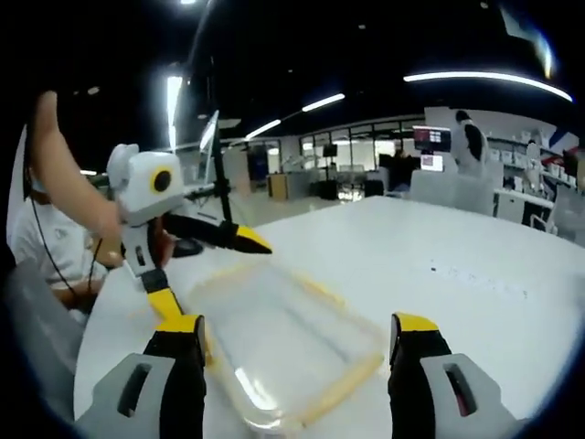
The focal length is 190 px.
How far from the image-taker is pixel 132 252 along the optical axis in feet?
0.43

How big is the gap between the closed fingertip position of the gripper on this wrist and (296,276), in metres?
0.20

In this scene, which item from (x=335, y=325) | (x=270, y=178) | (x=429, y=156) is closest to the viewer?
(x=335, y=325)

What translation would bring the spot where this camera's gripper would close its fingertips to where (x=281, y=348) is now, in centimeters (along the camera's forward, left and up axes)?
(5.0, 2.6, -7.8)

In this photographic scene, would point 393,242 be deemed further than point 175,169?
Yes

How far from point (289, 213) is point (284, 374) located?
3633 millimetres

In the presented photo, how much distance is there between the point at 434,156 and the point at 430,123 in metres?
2.40

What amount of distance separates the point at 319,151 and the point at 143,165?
553.7cm

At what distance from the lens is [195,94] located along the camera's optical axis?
112.86 inches

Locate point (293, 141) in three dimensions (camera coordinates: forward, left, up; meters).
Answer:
(5.332, 0.032, 2.469)

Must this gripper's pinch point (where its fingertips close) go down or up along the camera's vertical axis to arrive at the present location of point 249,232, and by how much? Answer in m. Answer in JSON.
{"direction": "up", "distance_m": 0.046}

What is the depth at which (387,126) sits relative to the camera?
4.35 meters

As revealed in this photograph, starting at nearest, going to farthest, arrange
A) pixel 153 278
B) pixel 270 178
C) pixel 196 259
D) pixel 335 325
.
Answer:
1. pixel 153 278
2. pixel 335 325
3. pixel 196 259
4. pixel 270 178

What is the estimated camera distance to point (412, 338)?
69 millimetres

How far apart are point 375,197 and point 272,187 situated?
4.17 m

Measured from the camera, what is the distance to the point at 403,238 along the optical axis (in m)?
0.43

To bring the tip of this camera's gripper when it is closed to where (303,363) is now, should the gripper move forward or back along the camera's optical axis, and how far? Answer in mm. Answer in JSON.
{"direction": "forward", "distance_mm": 30}

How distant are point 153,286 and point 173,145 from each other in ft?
18.62

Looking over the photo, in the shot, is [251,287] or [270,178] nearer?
[251,287]

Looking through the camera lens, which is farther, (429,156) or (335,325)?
(429,156)

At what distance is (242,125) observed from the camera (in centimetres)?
483.0

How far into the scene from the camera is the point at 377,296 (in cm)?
24.4

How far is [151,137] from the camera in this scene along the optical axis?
3.66m

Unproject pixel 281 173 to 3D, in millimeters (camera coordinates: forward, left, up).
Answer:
(4756, 327, 1306)

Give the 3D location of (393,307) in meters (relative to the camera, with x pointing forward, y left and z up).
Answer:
(0.216, -0.130, -0.109)

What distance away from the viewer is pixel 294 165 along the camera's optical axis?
199.29 inches

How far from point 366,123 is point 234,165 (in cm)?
376.6
